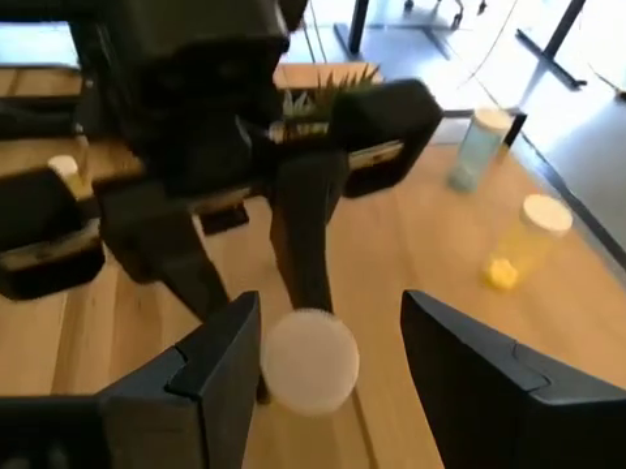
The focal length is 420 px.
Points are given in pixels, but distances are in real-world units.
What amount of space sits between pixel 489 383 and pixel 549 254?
0.266 m

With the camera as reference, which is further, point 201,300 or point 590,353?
point 590,353

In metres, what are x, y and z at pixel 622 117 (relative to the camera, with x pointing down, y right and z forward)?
(-0.690, 1.826, 2.541)

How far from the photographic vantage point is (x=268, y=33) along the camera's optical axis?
135 millimetres

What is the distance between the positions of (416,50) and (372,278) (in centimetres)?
291.2

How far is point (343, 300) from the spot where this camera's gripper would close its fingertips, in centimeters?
14.7

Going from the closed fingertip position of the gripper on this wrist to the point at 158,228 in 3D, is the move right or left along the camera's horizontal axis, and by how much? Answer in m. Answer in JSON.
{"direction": "left", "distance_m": 0.060}

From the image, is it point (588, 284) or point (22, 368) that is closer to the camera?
point (588, 284)

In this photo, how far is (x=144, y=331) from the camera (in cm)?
38.0

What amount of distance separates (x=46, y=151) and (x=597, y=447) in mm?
615

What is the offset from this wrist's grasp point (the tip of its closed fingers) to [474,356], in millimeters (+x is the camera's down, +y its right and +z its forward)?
(2, 20, -38)

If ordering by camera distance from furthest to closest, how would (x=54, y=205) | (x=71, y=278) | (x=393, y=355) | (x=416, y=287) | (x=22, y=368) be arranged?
1. (x=22, y=368)
2. (x=416, y=287)
3. (x=393, y=355)
4. (x=71, y=278)
5. (x=54, y=205)

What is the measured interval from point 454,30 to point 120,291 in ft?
10.923

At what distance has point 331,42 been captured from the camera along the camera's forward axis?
2.738m

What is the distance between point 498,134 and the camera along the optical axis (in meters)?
0.291

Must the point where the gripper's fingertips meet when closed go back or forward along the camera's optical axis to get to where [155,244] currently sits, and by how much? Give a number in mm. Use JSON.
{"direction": "forward", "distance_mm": 35}

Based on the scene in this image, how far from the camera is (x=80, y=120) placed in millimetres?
530

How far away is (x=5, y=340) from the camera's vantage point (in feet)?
1.170

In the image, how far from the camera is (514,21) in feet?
10.704

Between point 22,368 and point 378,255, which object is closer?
point 378,255

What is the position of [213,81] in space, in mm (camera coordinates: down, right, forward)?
(-53, -35, 146)

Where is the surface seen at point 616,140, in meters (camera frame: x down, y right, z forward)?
(-0.522, 1.669, 2.371)

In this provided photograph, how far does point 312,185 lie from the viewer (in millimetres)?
170

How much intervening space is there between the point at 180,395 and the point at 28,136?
1.994 feet

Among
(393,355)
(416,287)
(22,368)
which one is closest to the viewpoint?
(393,355)

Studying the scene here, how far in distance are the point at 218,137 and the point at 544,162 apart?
7.705 ft

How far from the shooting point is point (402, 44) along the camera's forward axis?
2.853 metres
